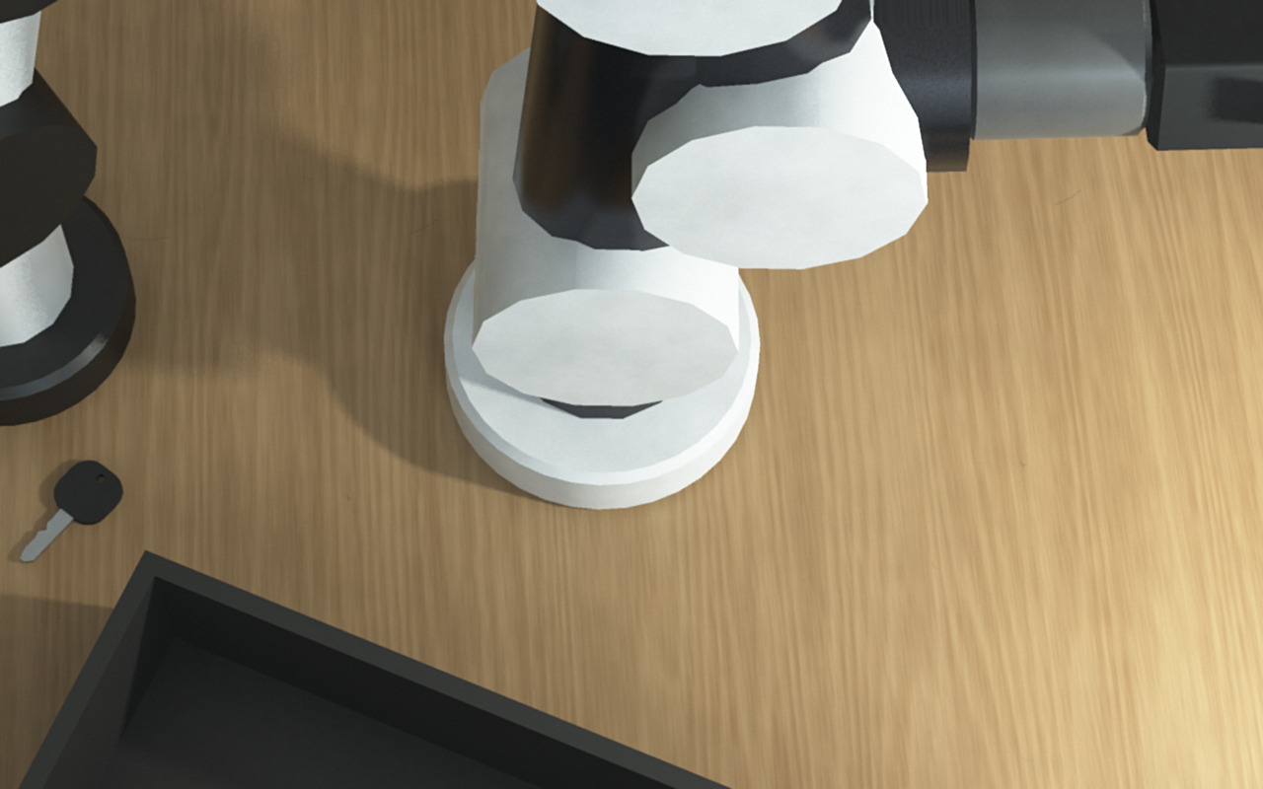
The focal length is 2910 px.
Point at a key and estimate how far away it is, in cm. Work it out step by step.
Position in the image: (78, 503)
Edges: (21, 559), (110, 470)
Apparent size = √((110 - 21)² + (559 - 470)²) = 126 px
Actual size ≈ 5.6 cm
Distance = focal length · actual size / apparent size = 2910 · 5.6 / 126 = 129.3 cm
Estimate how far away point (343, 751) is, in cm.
125.5
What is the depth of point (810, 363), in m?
1.346
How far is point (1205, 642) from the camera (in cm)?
129.2
